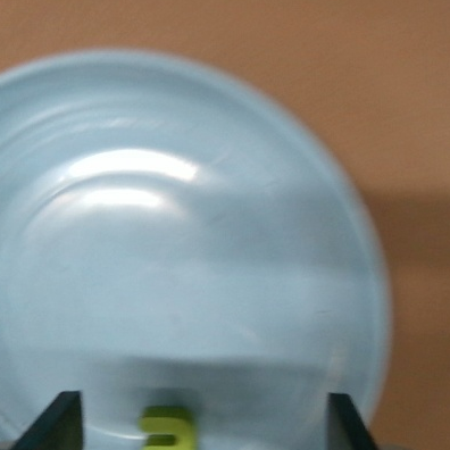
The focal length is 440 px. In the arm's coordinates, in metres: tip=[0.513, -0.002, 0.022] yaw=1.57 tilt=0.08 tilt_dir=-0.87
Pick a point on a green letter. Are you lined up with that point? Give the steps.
Green letter: pixel (168, 434)
Spot straight below the gripper: (211, 390)
Offset right in the image ≈ -0.018 m
Offset up in the image ≈ -0.019 m
Image right, in the arm's axes = (cos(yaw), sin(yaw)) = (cos(1.57), sin(1.57)) = (0.001, 1.000)
Image up, in the arm's axes = (-sin(yaw), cos(yaw)) = (-1.000, 0.001)
Move = offset right × image right + offset up × image up = -0.018 × (0.001, 1.000) + (-0.019) × (-1.000, 0.001) = (0.019, -0.018) m
New position = tip + move = (0.513, -0.002) + (0.019, -0.018) = (0.532, -0.020) m
Distance to move = √(0.019² + (-0.018)²) = 0.026 m
Lined up (within 0.02 m)? 0.026 ≥ 0.02, so no
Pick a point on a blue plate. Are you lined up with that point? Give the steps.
Blue plate: pixel (1, 261)
Spot straight below the gripper: (211, 390)
Offset right in the image ≈ -0.087 m
Offset up in the image ≈ 0.057 m
Image right, in the arm's axes = (cos(yaw), sin(yaw)) = (cos(1.57), sin(1.57)) = (0.001, 1.000)
Image up, in the arm's axes = (-sin(yaw), cos(yaw)) = (-1.000, 0.001)
Move = offset right × image right + offset up × image up = -0.087 × (0.001, 1.000) + 0.057 × (-1.000, 0.001) = (-0.057, -0.087) m
New position = tip + move = (0.513, -0.002) + (-0.057, -0.087) = (0.456, -0.089) m
Distance to move = √((-0.057)² + (-0.087)²) = 0.104 m
Lined up (within 0.02 m)? 0.104 ≥ 0.02, so no
